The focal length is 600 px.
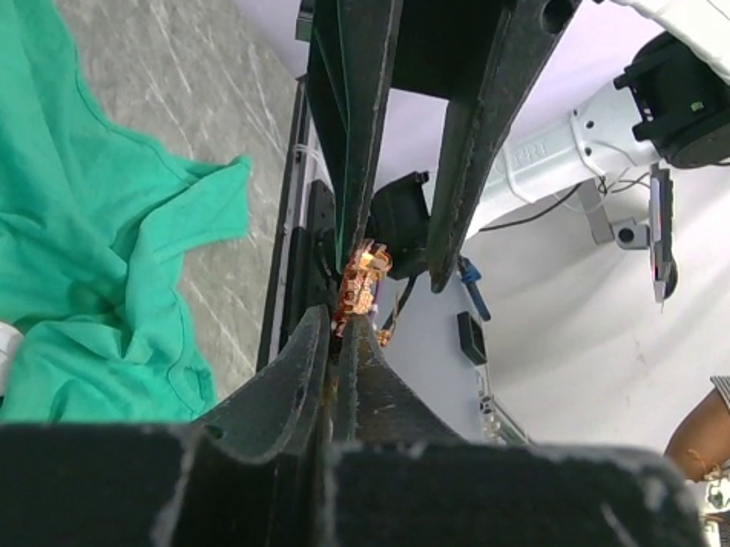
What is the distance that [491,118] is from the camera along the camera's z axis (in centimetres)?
15.6

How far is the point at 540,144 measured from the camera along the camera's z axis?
1.633ft

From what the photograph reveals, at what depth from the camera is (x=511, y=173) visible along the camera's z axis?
0.51 meters

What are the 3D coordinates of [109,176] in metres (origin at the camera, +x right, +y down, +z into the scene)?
(-0.174, -0.066, 0.407)

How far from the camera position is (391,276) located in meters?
0.59

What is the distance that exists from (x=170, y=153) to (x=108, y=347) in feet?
0.69

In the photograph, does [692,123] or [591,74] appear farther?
[591,74]

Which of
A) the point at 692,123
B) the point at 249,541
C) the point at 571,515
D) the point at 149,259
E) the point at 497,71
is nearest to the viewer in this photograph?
the point at 571,515

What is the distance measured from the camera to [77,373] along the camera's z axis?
12.94 inches

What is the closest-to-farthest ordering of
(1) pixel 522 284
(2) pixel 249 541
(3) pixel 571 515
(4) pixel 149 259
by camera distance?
(3) pixel 571 515, (2) pixel 249 541, (4) pixel 149 259, (1) pixel 522 284

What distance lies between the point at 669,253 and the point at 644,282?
589 millimetres

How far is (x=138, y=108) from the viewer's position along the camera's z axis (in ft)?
1.52

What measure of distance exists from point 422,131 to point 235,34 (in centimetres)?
33.4

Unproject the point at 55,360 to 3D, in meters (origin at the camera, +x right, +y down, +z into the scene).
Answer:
(-0.164, 0.046, 0.319)

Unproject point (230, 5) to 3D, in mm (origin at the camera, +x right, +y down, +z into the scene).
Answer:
(-148, -297, 651)

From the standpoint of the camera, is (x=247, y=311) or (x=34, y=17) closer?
(x=34, y=17)

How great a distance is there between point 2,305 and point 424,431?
30.7 centimetres

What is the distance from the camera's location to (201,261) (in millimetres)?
476

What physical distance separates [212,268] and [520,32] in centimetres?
37.9

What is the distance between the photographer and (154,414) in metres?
0.38

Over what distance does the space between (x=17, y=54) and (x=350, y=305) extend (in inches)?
12.20

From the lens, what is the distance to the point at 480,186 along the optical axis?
162 millimetres

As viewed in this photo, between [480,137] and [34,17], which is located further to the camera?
[34,17]
